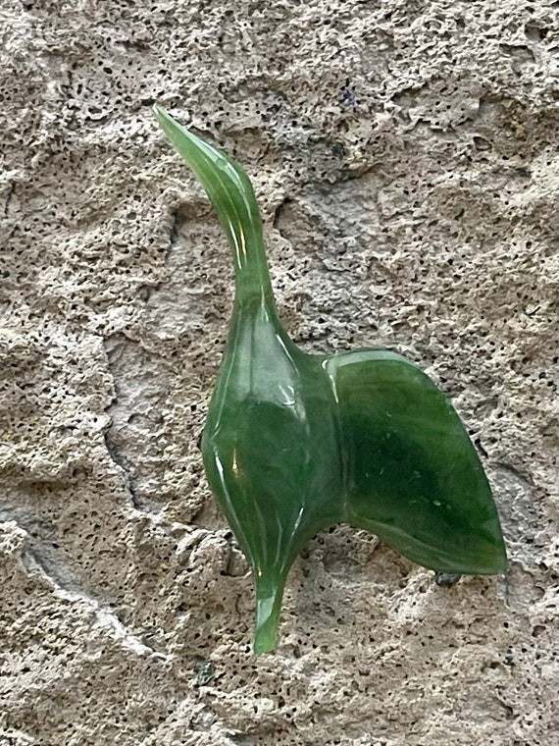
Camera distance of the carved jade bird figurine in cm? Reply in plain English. The carved jade bird figurine sits about 18.3 centimeters away.
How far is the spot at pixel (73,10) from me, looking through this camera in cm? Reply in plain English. I'd estimate 20.9 centimeters.
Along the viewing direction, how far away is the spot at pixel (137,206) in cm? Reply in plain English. Somewhere near 20.3 centimeters.
